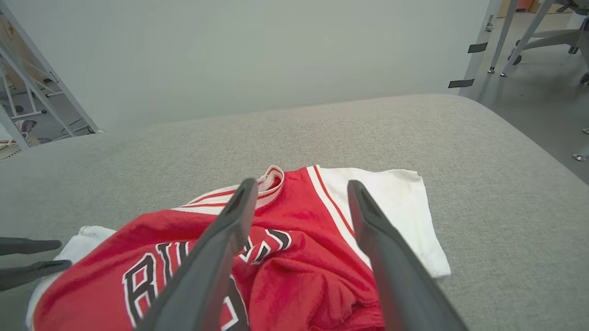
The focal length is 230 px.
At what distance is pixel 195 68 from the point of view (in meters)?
0.62

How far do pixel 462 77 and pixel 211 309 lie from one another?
0.79 metres

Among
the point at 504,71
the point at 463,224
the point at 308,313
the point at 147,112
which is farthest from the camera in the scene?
the point at 504,71

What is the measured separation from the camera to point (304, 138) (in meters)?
0.36

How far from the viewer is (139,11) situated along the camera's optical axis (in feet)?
1.73

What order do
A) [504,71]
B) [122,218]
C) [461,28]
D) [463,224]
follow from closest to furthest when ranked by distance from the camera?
[463,224] → [122,218] → [461,28] → [504,71]

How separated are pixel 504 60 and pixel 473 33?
1562mm

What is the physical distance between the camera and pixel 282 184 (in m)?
0.26

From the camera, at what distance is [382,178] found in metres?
0.27

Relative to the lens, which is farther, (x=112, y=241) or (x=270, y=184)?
(x=270, y=184)

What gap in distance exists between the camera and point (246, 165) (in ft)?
1.05

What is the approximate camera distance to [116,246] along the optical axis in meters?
0.19

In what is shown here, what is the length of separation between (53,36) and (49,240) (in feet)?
2.09

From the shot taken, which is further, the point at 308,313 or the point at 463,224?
the point at 463,224

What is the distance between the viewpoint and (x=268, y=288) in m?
0.17

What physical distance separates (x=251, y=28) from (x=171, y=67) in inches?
10.06

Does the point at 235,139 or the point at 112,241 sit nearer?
the point at 112,241

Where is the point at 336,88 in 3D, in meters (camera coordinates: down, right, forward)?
(-0.216, 0.121, 0.640)

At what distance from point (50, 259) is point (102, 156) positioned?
201mm

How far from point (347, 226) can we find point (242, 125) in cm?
28.1

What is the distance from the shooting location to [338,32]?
1.795ft

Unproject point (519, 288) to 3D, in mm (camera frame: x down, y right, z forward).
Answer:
(104, 188, 178)

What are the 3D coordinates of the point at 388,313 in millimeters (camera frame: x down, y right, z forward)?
(43, 27, 64)
